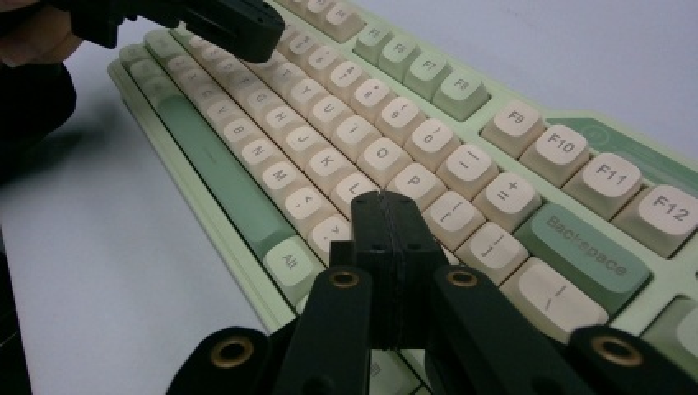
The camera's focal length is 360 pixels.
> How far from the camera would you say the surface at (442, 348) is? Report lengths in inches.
2.6 inches.
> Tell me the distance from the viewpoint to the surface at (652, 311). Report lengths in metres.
0.104 metres.
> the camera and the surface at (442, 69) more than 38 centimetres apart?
No.
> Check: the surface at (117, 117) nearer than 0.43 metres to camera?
Yes.
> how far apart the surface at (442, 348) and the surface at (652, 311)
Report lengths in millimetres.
81 millimetres.
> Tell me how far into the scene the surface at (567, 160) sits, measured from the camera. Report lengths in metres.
0.124 metres.
